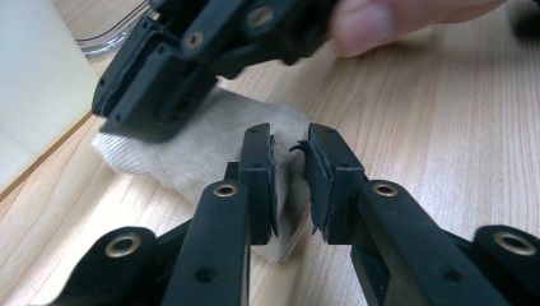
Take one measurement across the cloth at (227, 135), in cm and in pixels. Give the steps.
Physical size ≈ 4.5 cm
Endpoints: (189, 200), (249, 99)
Apparent size = √((249 - 189)² + (200 - 99)²) = 117 px
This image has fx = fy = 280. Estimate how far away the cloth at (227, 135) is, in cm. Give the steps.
Depth = focal length × physical size / apparent size = 280 × 4.5 / 117 = 10.8 cm
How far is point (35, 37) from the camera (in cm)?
11.4
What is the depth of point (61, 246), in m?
0.114
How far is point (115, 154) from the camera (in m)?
0.113
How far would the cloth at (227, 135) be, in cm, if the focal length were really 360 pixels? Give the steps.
Depth = focal length × physical size / apparent size = 360 × 4.5 / 117 = 13.8 cm
